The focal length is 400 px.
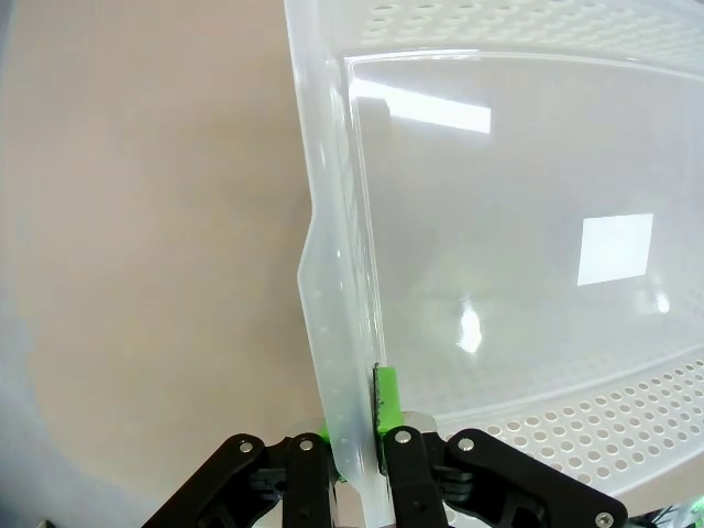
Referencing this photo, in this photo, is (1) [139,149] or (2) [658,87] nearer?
(2) [658,87]

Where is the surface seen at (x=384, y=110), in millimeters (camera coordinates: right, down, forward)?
(14, -69, 165)

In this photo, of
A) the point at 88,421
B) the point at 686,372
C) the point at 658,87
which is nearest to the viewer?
the point at 658,87

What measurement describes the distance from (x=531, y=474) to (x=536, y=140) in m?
0.149

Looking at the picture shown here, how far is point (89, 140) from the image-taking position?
20.7cm

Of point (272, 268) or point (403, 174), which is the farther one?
point (272, 268)

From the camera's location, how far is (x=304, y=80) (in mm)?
86

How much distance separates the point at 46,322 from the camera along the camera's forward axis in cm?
24.7

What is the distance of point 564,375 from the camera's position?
208 mm

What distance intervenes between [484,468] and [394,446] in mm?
25

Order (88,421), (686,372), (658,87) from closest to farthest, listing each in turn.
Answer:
(658,87), (686,372), (88,421)

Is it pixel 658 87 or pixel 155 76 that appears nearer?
pixel 658 87

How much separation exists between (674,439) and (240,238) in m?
0.270

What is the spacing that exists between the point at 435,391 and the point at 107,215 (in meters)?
0.227

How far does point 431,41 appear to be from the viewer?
14.7 cm

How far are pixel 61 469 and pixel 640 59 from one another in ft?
1.903

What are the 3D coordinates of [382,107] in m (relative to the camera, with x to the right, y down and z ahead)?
(0.013, -0.071, 0.164)

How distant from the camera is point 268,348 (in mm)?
233

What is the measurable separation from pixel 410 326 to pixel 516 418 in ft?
0.279

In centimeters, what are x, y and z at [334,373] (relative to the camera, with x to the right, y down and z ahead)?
(-0.4, 2.7, 10.0)

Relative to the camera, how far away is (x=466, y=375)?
20.6 centimetres

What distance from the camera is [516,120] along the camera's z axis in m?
0.166

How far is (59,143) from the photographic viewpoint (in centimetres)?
20.8
